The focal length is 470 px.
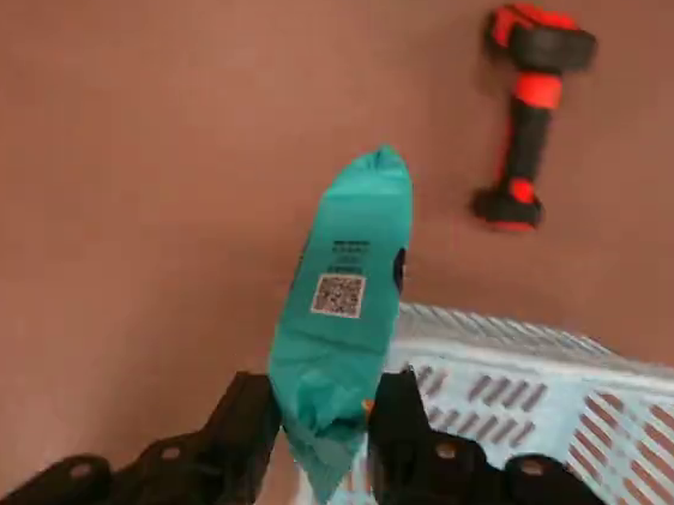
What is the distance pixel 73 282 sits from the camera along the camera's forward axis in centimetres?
45.9

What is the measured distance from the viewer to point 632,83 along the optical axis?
425 millimetres

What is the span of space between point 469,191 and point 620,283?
7.66 inches

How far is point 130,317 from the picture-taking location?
469 millimetres

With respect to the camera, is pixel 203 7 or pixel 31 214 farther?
pixel 31 214

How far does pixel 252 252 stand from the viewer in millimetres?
456

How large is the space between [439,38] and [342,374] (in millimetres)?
381

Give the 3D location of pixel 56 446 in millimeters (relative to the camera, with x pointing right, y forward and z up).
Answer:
(-295, 500, -205)

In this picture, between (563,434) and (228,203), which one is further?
(563,434)

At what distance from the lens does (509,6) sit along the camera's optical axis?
40.5cm

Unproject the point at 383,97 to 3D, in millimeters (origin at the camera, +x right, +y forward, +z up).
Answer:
(43, 424, 143)

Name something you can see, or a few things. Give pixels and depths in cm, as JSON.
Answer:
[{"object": "packet", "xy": [347, 290], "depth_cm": 13.3}]

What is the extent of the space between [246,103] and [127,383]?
0.307m

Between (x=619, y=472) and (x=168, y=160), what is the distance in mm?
507

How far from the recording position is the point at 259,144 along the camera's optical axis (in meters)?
0.432

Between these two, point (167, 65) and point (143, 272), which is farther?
point (143, 272)

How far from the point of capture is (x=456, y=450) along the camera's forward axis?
10.1 cm

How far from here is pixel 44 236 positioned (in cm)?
44.8
